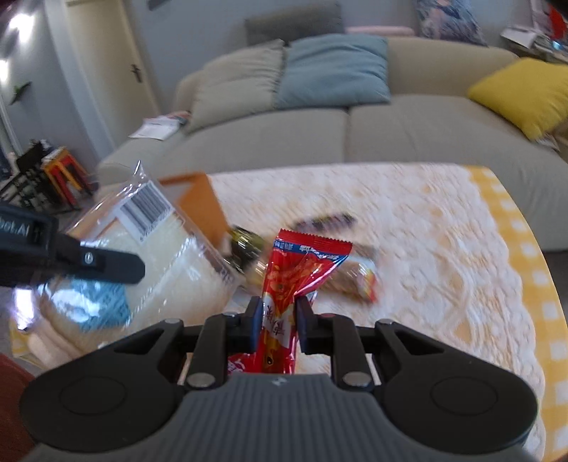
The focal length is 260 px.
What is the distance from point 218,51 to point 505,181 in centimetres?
151.8

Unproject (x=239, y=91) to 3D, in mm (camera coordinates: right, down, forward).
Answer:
(-169, -619, 980)

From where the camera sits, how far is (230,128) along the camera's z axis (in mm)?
919

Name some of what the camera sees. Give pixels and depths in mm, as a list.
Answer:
- table (444, 256): 312 mm
- red snack packet (295, 277): 147 mm

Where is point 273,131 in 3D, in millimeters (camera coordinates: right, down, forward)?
(-21, -344, 798)

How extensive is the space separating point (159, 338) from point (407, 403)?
0.07 m

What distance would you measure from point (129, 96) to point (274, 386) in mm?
3172

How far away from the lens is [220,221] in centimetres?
43.8

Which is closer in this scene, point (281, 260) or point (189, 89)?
point (281, 260)

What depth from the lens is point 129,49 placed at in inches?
80.20

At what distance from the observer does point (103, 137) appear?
2008 mm

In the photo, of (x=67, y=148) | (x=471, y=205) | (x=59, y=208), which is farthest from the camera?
(x=59, y=208)

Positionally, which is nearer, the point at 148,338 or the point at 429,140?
the point at 148,338

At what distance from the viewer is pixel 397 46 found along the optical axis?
2.793ft

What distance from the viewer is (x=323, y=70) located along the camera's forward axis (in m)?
0.85

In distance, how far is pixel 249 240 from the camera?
36.7 centimetres

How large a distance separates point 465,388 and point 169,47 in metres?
1.90

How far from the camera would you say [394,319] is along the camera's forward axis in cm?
27.0
